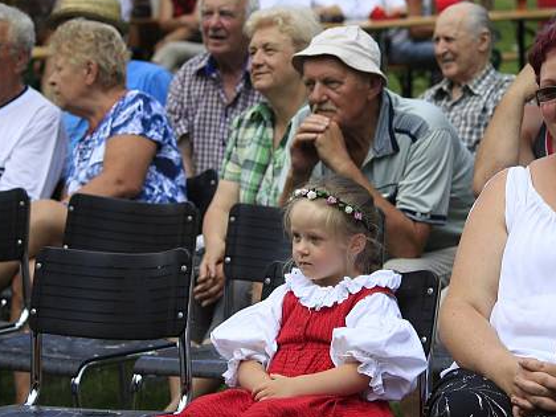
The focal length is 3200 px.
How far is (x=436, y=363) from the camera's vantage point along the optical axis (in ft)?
32.3

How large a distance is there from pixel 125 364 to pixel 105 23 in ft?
7.71

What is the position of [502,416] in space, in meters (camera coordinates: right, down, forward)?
(0.52, 0.48, 7.37)

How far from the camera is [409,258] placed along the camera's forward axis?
10.3 meters

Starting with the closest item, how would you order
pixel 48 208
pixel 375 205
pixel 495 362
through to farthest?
pixel 495 362 < pixel 375 205 < pixel 48 208

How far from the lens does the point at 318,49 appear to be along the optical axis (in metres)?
10.1

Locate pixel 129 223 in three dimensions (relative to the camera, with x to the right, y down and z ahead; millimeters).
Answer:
(-525, 51, 11274)

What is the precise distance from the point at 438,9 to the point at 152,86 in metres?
10.7

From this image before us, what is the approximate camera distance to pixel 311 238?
8843 millimetres

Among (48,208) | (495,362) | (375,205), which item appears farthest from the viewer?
(48,208)

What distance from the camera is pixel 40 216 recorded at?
12.1 m

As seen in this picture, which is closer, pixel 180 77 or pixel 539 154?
pixel 539 154

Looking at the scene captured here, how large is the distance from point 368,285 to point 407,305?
18 centimetres

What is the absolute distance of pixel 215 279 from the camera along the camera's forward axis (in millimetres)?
11328

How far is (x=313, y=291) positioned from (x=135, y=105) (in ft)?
11.4

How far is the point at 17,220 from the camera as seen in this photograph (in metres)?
11.6

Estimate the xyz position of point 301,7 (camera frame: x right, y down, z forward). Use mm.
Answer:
(87, -755, 12011)

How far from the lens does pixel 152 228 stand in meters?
11.2

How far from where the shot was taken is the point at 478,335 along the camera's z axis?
7718mm

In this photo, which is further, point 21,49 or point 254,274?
point 21,49

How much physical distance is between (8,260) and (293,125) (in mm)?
1333

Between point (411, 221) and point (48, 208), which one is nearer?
point (411, 221)

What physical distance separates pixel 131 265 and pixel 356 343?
62.0 inches
